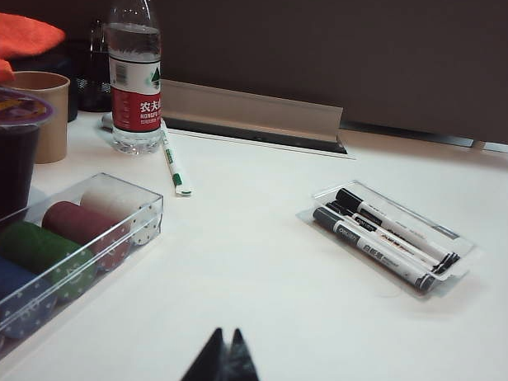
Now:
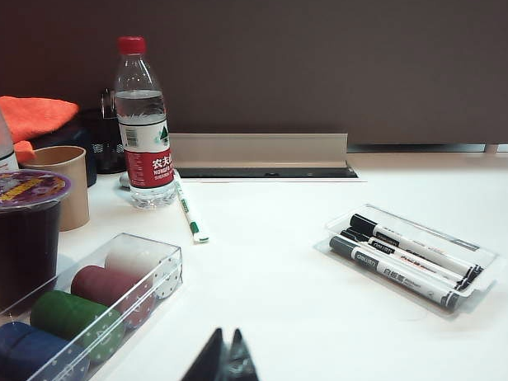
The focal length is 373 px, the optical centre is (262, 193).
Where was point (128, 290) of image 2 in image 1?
[103, 232]
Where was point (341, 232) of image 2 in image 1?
[327, 204]
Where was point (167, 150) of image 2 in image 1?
[157, 94]
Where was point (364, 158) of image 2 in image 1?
[355, 136]
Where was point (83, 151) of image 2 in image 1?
[67, 81]
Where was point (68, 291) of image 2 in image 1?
[38, 224]
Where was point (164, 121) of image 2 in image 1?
[158, 62]
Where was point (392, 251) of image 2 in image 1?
[374, 229]
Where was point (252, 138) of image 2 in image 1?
[246, 98]
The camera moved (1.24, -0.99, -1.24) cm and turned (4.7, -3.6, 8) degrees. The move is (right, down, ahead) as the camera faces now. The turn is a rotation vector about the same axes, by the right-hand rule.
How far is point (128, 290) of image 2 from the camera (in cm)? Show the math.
In image 1: (103, 232)
Lens distortion: small
With the camera's turn undone = (103, 232) rotated by (-4.7, 3.6, -8) degrees = (137, 282)
Shift in x = 137 − 128 = 9 px, too small to triangulate
Depth ≈ 31.7 cm
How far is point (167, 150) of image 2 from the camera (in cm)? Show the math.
In image 1: (157, 94)
Lens distortion: small
With the camera's turn undone = (157, 94) rotated by (-4.7, 3.6, -8) degrees = (173, 141)
Shift in y = 141 − 150 = -9 px, too small to triangulate
Depth ≈ 51.9 cm
